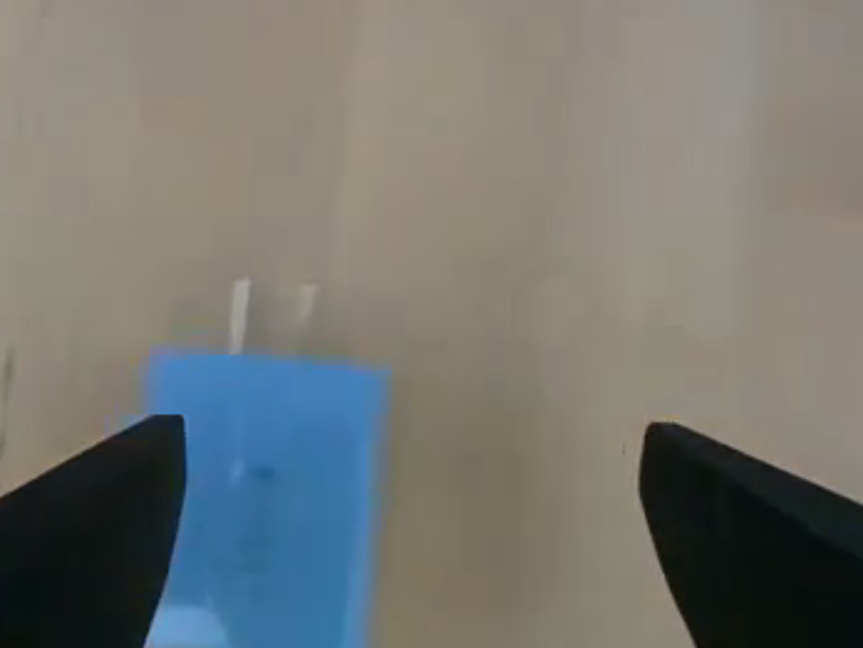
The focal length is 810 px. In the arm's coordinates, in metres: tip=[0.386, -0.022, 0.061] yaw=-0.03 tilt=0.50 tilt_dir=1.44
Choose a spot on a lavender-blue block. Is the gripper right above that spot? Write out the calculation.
Lavender-blue block: at (266, 507)
Going straight down, the gripper lands at: (380, 447)
Gap right in the picture ≈ -0.021 m
Gap up in the picture ≈ -0.011 m
Picture right, in the arm's axes = (cos(yaw), sin(yaw)) = (cos(-0.03), sin(-0.03)) = (1.000, -0.030)
Picture up, in the arm's axes = (-sin(yaw), cos(yaw)) = (0.030, 1.000)
Move = gap right × picture right + gap up × picture up = -0.021 × (1.000, -0.030) + (-0.011) × (0.030, 1.000) = (-0.021, -0.010) m
Target = tip + move = (0.386, -0.022) + (-0.021, -0.010) = (0.365, -0.032) m
Distance to move = √((-0.021)² + (-0.010)²) = 0.023 m
Lined up (within 0.02 m)? 0.023 ≥ 0.02, so no
